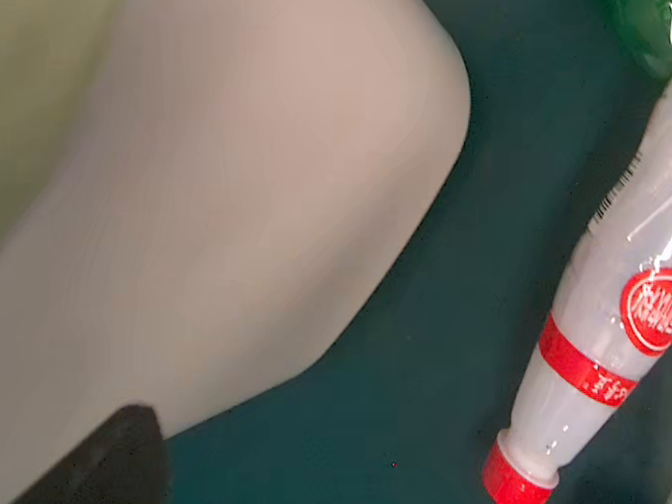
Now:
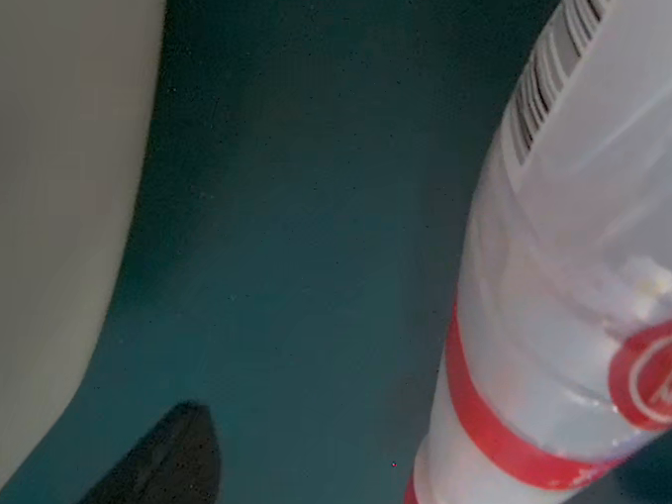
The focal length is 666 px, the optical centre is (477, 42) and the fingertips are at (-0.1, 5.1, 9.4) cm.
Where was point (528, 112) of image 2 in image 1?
[602, 207]
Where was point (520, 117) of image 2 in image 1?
[599, 210]
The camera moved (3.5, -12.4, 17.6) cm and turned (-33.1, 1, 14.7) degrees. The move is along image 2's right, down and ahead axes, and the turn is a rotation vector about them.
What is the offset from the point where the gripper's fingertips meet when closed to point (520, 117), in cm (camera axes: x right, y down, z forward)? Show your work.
Match in image 1: (599, 210)
Lens distortion: small, but non-square pixels can throw off triangulation
Depth ≈ 9.6 cm
Right of the camera = (x - centre x) × depth / focal length = (520 - 477) × 9.6 / 666 = 0.6 cm
Down from the camera = (y - centre y) × depth / focal length = (117 - 42) × 9.6 / 666 = 1.1 cm
From the fingertips = (right, down, depth) - fingertips = (0.6, 1.1, 9.6) - (-0.1, 5.1, 9.4) = (0.7, -4.0, 0.2) cm
Between the fingers? no
